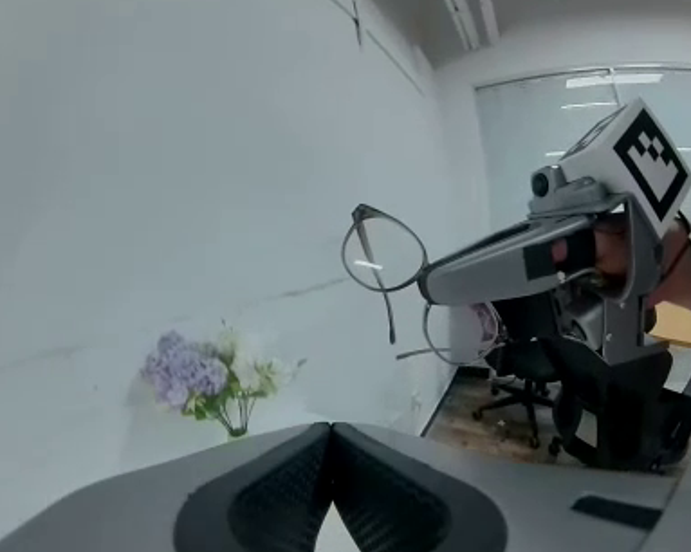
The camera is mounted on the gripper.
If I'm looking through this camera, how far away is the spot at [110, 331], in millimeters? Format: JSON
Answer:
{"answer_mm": 316}
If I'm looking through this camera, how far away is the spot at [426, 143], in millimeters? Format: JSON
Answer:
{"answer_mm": 1431}
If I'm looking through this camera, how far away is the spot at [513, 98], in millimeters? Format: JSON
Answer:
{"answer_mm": 1531}
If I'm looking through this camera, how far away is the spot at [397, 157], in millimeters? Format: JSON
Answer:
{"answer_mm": 1117}
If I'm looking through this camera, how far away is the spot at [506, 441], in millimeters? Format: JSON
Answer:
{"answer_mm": 1448}
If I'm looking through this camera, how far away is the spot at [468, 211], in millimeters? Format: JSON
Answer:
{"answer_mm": 1801}
